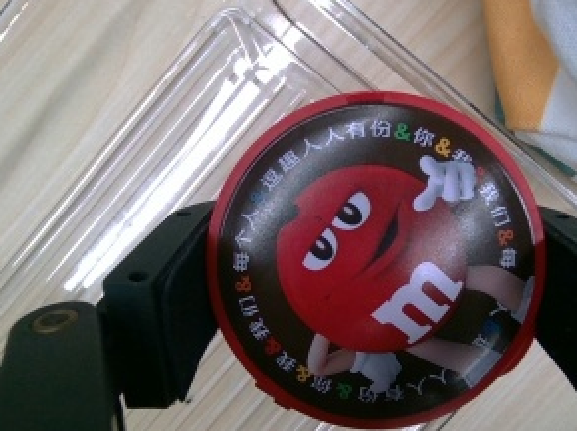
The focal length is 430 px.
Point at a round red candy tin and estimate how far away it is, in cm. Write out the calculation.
Location: (377, 251)
Edge pixels: (207, 261), (544, 261)
Size in the image = 544 - 207 = 337 px
Physical size ~ 6.5 cm
Depth = focal length * physical size / size in the image = 430 * 6.5 / 337 = 8.3 cm
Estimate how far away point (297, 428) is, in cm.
18.7
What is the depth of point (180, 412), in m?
0.19
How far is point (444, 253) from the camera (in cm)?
8.0
